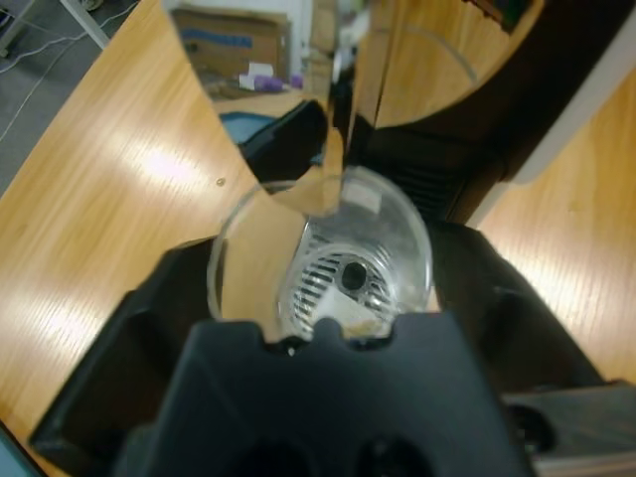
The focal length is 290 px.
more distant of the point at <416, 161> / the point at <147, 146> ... point at <147, 146>
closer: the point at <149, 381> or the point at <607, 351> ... point at <149, 381>
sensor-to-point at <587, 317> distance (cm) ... 16.9
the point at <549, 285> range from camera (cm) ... 17.8
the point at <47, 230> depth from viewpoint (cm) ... 25.9
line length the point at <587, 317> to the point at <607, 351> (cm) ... 2.0
